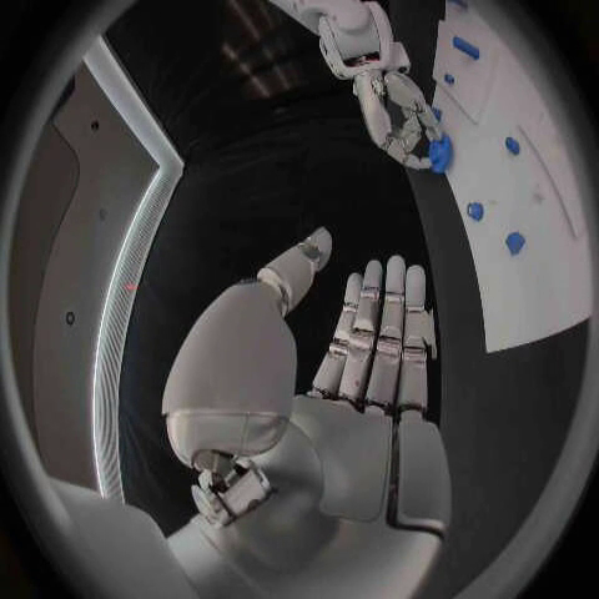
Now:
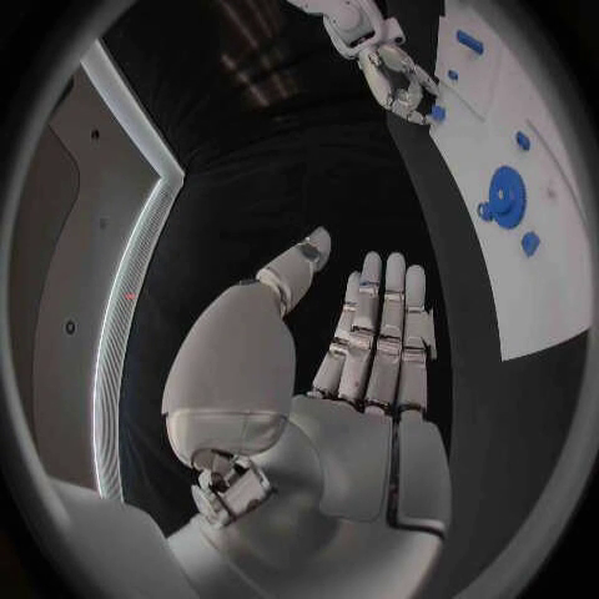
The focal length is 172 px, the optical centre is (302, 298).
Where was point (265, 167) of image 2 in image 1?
[265, 159]
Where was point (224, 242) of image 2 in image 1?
[223, 233]
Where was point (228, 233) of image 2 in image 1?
[228, 224]
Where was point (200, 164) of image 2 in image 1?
[200, 153]
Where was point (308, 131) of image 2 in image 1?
[309, 124]
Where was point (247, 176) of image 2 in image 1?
[247, 167]
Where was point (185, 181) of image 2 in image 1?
[184, 170]
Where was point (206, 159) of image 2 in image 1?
[206, 148]
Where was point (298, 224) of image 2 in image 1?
[297, 216]
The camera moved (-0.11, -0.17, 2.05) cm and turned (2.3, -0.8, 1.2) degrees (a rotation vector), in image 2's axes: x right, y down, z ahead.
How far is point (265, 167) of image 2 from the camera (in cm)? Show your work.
Match in image 1: (265, 159)
Lens distortion: too large to triangulate
Depth by eye ≈ 100.5 cm
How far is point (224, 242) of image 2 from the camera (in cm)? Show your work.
Match in image 1: (223, 233)
Lens distortion: too large to triangulate
Depth by eye ≈ 86.8 cm
